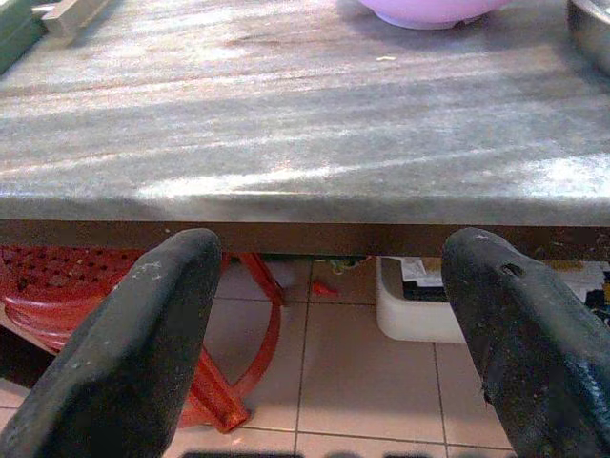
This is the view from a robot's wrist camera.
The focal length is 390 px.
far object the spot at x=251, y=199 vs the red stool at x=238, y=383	The red stool at x=238, y=383.
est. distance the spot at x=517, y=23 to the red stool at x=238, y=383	74.0 cm.
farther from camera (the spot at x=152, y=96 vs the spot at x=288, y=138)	The spot at x=152, y=96.
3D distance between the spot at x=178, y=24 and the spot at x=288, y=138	14.0 cm.
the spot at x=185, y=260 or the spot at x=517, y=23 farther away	The spot at x=517, y=23.
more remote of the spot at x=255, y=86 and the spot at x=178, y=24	The spot at x=178, y=24.
